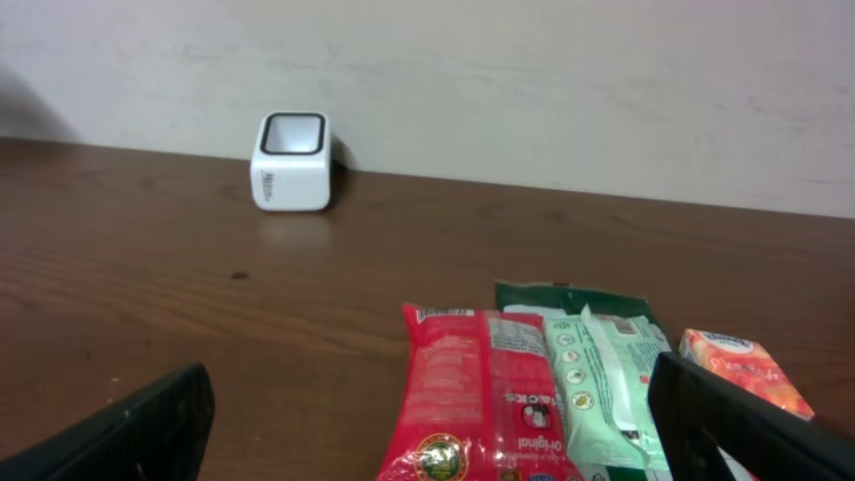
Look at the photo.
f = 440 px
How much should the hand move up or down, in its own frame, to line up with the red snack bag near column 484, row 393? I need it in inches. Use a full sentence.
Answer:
For the arm to point straight at the red snack bag near column 484, row 393, its up/down shift in gripper coordinates is 5 in down.
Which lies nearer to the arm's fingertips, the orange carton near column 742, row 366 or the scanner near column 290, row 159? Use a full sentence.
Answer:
Comparing distances from the fingertips to the orange carton near column 742, row 366 and to the scanner near column 290, row 159, the shorter one belongs to the orange carton.
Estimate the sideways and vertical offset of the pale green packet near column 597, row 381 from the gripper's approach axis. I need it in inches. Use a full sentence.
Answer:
In the gripper's own frame, pointing the fingers straight at the pale green packet near column 597, row 381 calls for a shift of 4 in right and 5 in down.
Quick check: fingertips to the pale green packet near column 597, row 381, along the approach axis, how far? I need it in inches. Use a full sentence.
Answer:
Along where the gripper points, the separation between its tips and the pale green packet near column 597, row 381 is 5 in.
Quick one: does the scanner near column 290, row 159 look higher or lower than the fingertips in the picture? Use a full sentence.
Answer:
In the picture, the scanner near column 290, row 159 appears higher than the fingertips.
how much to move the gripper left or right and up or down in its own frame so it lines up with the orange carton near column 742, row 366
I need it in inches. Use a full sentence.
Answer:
To center the orange carton near column 742, row 366 on the tool axis, the gripper moves 8 in right and 5 in down.
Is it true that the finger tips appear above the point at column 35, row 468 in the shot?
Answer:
Yep.
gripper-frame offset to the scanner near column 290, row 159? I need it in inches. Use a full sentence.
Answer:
In gripper coordinates, the offset from the fingertips to the scanner near column 290, row 159 is 6 in left, 2 in down and 16 in forward.
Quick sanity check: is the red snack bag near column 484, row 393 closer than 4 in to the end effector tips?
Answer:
nope
